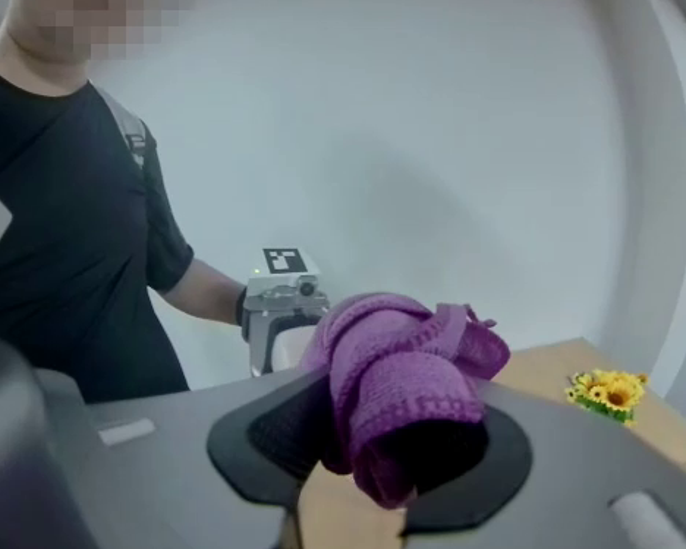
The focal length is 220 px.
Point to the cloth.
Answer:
[399,366]

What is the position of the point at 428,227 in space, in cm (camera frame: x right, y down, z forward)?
(24.7, -13.6, 60.0)

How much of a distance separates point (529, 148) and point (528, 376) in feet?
2.369

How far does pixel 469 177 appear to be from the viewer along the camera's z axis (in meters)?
0.539

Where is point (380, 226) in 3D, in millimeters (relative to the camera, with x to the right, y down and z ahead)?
(107, -140, 622)

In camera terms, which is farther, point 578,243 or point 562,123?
point 578,243

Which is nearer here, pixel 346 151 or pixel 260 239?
pixel 346 151

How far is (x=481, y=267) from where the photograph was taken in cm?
60.2

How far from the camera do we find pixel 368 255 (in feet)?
2.135

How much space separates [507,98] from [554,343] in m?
0.905

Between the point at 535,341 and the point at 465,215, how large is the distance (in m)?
0.575

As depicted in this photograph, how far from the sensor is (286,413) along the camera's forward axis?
7.4cm

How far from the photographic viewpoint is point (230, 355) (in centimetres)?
81.5

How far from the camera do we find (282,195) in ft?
2.124

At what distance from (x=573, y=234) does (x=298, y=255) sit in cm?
87.9

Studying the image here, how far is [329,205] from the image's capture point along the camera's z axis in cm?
63.1

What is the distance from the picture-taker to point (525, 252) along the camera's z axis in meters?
0.565
